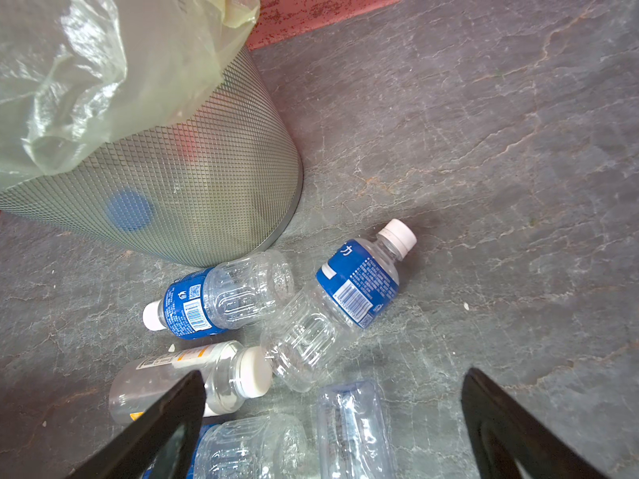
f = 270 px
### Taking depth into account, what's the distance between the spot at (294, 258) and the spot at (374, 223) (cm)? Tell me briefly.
Approximately 9.9 centimeters.

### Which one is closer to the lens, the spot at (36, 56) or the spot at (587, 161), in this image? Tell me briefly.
Looks like the spot at (36, 56).

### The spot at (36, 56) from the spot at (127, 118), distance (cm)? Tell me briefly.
That's roughly 3.1 centimeters.

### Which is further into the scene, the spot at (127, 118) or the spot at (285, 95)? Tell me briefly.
The spot at (285, 95) is farther.

